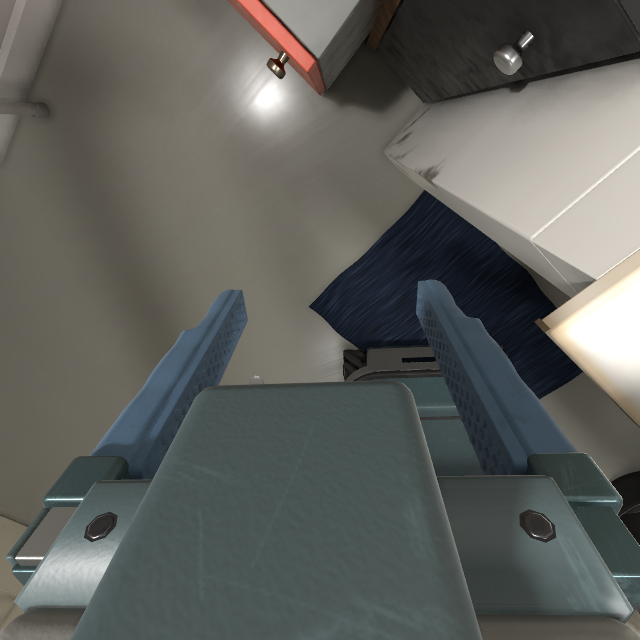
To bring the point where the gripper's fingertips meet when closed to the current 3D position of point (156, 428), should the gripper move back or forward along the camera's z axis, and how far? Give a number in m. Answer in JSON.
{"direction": "back", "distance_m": 0.078}

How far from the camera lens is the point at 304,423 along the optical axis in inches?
1.72

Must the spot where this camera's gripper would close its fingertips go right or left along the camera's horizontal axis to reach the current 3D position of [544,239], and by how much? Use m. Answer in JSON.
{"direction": "right", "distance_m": 0.117}

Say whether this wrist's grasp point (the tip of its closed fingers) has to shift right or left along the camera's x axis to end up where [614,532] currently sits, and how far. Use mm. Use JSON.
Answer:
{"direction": "right", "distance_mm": 46}

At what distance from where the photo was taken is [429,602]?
0.027 metres

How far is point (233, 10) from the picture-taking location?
72.5 cm

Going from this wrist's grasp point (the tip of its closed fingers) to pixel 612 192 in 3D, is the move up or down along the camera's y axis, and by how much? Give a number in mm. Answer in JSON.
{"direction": "up", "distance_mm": 53}

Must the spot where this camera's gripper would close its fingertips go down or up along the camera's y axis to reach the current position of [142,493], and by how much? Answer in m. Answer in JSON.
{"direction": "down", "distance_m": 0.039}

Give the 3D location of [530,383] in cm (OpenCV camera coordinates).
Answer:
(67.9, 20.5, 114.4)

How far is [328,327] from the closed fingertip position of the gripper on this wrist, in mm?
910

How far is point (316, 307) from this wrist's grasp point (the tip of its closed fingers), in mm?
873

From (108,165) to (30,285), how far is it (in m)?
0.467

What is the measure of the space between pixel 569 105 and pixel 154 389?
333mm

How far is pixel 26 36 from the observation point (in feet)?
2.338

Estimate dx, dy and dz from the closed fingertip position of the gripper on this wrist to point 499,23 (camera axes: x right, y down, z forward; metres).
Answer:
(0.151, -0.249, 0.140)

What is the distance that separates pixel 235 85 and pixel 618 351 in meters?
0.888

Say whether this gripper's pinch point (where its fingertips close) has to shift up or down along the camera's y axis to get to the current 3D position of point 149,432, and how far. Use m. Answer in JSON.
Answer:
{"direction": "down", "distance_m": 0.037}

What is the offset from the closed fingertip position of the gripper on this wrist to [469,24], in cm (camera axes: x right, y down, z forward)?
(14.3, -28.2, 18.1)

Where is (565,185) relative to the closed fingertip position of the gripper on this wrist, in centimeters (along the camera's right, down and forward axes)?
(13.8, -6.9, 3.8)

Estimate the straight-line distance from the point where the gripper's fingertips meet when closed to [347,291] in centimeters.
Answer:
85.1
